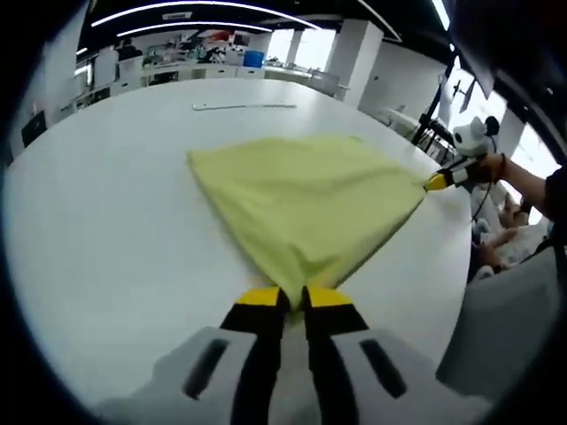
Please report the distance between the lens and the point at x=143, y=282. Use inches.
The point at x=143, y=282 sits about 3.8 in away.

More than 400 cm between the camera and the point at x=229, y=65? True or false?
false

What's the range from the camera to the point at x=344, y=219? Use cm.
It's 18.1 cm away.

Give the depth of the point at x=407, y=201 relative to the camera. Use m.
Close to 0.248 m.

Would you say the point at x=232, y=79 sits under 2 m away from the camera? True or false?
true

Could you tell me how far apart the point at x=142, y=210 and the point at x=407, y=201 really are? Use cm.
Around 33.9 cm.

